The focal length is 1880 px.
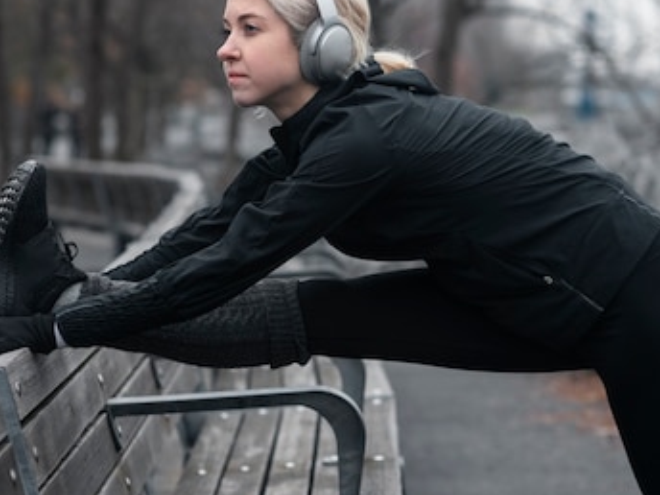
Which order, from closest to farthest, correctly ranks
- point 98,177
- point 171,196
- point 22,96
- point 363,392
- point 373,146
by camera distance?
point 373,146 < point 363,392 < point 171,196 < point 98,177 < point 22,96

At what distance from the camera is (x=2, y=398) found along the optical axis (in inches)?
141

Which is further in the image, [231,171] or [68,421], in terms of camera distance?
[231,171]

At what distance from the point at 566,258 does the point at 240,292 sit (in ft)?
2.24

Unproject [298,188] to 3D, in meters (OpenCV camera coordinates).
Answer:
(-0.06, -0.12, 3.73)

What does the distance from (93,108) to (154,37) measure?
12.6 metres

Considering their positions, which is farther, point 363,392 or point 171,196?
point 171,196

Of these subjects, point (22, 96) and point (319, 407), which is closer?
point (319, 407)

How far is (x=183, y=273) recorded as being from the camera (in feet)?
12.5

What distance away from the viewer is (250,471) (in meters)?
5.93

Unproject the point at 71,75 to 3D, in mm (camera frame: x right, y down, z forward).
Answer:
(-10173, -6773, 74183)

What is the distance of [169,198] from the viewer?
554 inches

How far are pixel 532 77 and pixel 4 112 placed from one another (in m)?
19.3

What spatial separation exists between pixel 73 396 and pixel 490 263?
1.08m

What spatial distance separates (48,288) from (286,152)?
599 millimetres

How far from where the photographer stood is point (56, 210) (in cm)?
2048

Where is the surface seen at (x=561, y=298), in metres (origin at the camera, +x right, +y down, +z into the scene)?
(0.47, 0.10, 3.82)

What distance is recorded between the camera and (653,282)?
3.83 meters

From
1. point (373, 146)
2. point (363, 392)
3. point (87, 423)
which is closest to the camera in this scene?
point (373, 146)

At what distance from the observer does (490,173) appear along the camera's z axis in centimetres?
383

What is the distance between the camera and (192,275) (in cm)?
379

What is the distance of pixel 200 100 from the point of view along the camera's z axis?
68690 millimetres

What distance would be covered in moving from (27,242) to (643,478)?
1420 mm
